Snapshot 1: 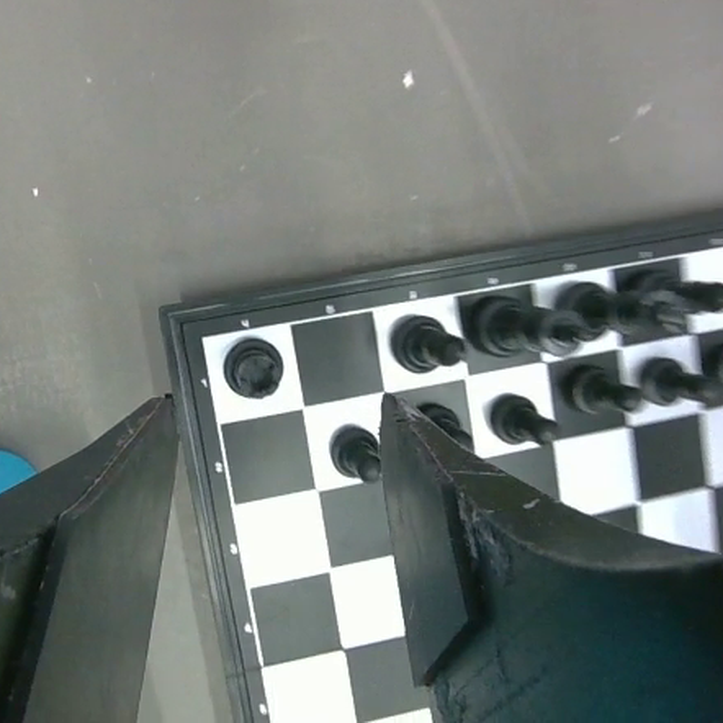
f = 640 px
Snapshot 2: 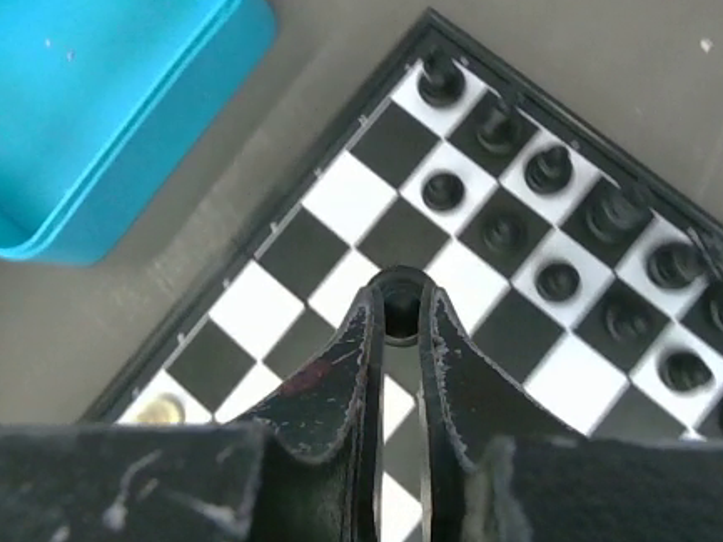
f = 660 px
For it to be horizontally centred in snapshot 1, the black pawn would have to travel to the left.
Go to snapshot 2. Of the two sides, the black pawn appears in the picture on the right.
